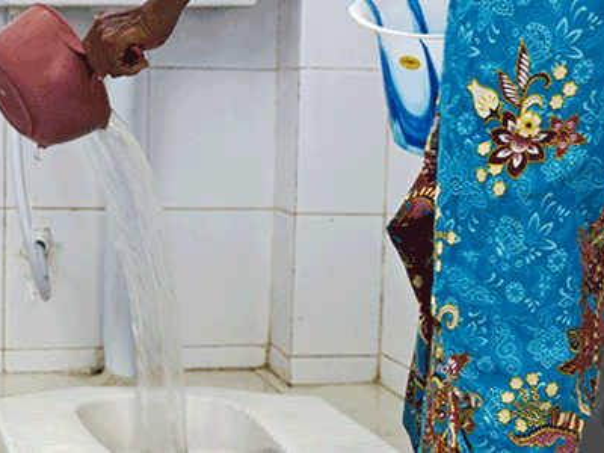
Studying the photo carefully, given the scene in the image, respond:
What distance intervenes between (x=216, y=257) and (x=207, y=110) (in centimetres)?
27

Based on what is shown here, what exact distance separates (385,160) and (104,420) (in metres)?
0.65

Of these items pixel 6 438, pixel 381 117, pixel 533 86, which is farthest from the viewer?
pixel 381 117

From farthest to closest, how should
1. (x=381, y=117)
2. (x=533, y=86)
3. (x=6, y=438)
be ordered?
(x=381, y=117), (x=6, y=438), (x=533, y=86)

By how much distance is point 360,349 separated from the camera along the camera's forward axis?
1.70m

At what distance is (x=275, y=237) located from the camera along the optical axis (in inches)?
69.1

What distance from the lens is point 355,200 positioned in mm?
1660

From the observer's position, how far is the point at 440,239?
2.41 feet

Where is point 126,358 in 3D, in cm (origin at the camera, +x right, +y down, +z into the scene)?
(-30, 23, 162)

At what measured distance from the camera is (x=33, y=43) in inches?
36.7

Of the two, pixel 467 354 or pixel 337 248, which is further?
pixel 337 248

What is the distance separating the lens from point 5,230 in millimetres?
1668

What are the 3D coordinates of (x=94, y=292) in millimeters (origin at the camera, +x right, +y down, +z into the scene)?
(-379, 120, 1714)

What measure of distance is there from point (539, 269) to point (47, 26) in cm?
55

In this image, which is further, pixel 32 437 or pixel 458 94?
pixel 32 437

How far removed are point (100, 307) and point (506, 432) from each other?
1.14 m

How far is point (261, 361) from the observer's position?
70.9 inches

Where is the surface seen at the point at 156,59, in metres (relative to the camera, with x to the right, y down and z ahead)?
(-0.26, -0.30, 1.68)

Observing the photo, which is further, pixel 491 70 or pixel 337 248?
pixel 337 248

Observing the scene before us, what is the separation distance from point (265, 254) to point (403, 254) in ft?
3.04

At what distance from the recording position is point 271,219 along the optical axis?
1770mm

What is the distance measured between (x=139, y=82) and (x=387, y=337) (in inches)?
24.8

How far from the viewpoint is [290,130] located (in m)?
1.66
